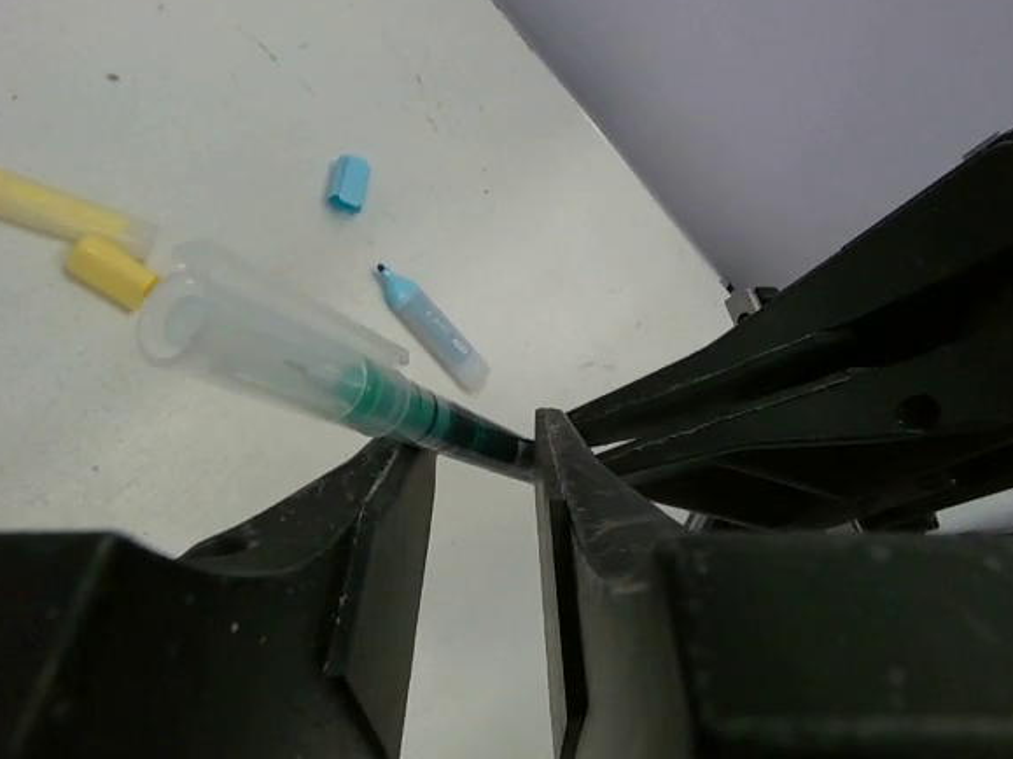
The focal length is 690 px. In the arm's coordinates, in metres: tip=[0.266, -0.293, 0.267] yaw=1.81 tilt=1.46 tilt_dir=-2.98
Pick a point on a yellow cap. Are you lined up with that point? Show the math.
Yellow cap: at (98, 264)
Spot straight below the gripper: (204, 605)
Gap right in the image: about -0.091 m
Gap up in the image: about 0.151 m
Image right, in the arm's axes = (cos(yaw), sin(yaw)) = (cos(1.81), sin(1.81)) = (-0.237, 0.972)
Image up, in the arm's axes = (-sin(yaw), cos(yaw)) = (-0.972, -0.237)
Move = gap right * image right + gap up * image up = -0.091 * (-0.237, 0.972) + 0.151 * (-0.972, -0.237) = (-0.125, -0.124) m
Target = tip + move = (0.266, -0.293) + (-0.125, -0.124) = (0.141, -0.417) m
Distance to move = sqrt((-0.125)^2 + (-0.124)^2) = 0.176 m
Lined up (within 0.02 m)? 0.176 >= 0.02, so no
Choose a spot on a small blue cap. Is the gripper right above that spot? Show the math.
Small blue cap: at (349, 182)
Spot straight below the gripper: (204, 605)
Gap right in the image: about 0.028 m
Gap up in the image: about 0.269 m
Image right, in the arm's axes = (cos(yaw), sin(yaw)) = (cos(1.81), sin(1.81)) = (-0.237, 0.972)
Image up, in the arm's axes = (-sin(yaw), cos(yaw)) = (-0.972, -0.237)
Move = gap right * image right + gap up * image up = 0.028 * (-0.237, 0.972) + 0.269 * (-0.972, -0.237) = (-0.268, -0.037) m
Target = tip + move = (0.266, -0.293) + (-0.268, -0.037) = (-0.002, -0.330) m
Distance to move = sqrt((-0.268)^2 + (-0.037)^2) = 0.271 m
Lined up (within 0.02 m)? 0.271 >= 0.02, so no
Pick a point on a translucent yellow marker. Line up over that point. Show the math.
Translucent yellow marker: at (9, 198)
Spot straight below the gripper: (204, 605)
Gap right in the image: about -0.137 m
Gap up in the image: about 0.176 m
Image right, in the arm's axes = (cos(yaw), sin(yaw)) = (cos(1.81), sin(1.81)) = (-0.237, 0.972)
Image up, in the arm's axes = (-sin(yaw), cos(yaw)) = (-0.972, -0.237)
Move = gap right * image right + gap up * image up = -0.137 * (-0.237, 0.972) + 0.176 * (-0.972, -0.237) = (-0.139, -0.175) m
Target = tip + move = (0.266, -0.293) + (-0.139, -0.175) = (0.127, -0.468) m
Distance to move = sqrt((-0.139)^2 + (-0.175)^2) = 0.223 m
Lined up already (within 0.02 m)? 0.223 >= 0.02, so no
